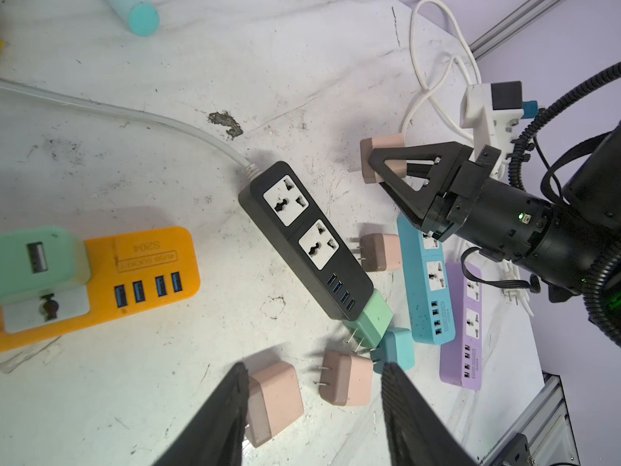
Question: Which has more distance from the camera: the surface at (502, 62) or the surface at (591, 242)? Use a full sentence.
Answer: For the surface at (591, 242) versus the surface at (502, 62), the deeper object is the surface at (502, 62).

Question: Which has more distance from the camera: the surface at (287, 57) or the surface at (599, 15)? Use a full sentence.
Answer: For the surface at (599, 15) versus the surface at (287, 57), the deeper object is the surface at (599, 15).

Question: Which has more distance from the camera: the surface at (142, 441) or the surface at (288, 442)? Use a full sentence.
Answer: For the surface at (288, 442) versus the surface at (142, 441), the deeper object is the surface at (288, 442).

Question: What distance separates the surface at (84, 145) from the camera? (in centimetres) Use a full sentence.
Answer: The distance from the camera to the surface at (84, 145) is 19.7 cm.

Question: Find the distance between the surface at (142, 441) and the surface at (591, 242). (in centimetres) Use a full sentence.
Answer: The 3D distance between the surface at (142, 441) and the surface at (591, 242) comes to 34.5 cm.

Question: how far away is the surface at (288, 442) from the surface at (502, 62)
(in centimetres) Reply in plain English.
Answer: Straight-line distance, the surface at (502, 62) to the surface at (288, 442): 81.5 cm.

